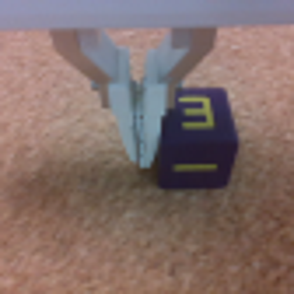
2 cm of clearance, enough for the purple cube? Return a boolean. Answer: False
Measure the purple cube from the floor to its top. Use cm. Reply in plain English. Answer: I'd say 2.9 cm.
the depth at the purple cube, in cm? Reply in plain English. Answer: The camera is 17.2 cm from the purple cube.
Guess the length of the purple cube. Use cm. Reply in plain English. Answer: I'd say 5.0 cm.
